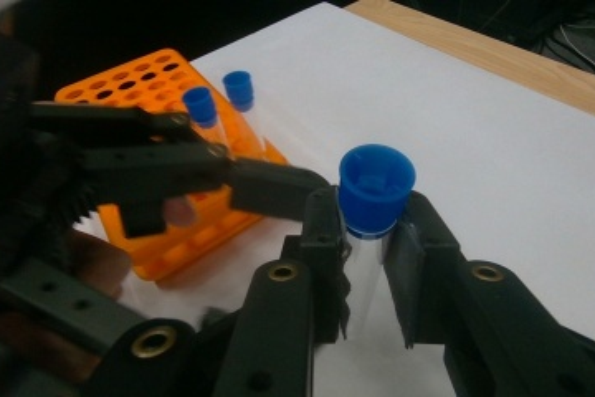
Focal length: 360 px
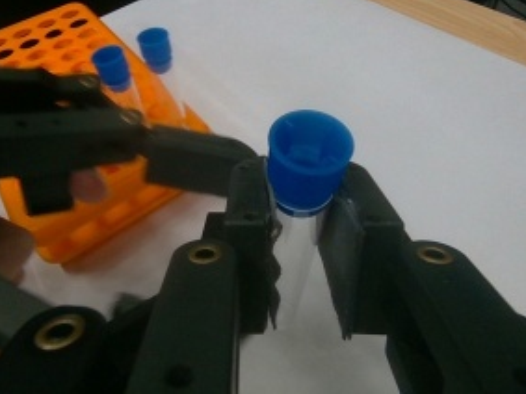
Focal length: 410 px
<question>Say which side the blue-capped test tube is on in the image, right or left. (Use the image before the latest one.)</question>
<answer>left</answer>
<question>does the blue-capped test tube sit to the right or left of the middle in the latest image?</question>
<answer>left</answer>
